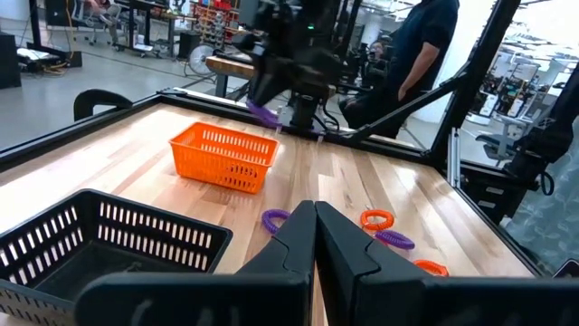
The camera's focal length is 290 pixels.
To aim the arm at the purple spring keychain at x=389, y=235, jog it 12.4 centimeters to the right and 17.3 centimeters down.
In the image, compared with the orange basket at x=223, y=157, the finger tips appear lower.
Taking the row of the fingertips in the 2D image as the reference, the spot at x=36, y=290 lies below it.
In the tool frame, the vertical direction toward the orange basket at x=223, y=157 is down.
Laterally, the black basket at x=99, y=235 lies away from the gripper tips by 20.4 centimeters to the left.
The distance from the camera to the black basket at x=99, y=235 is 29.3 centimeters.
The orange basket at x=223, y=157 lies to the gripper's left.
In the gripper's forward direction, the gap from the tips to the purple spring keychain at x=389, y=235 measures 25.0 centimeters.
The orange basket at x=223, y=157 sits 41.8 centimeters from the camera.
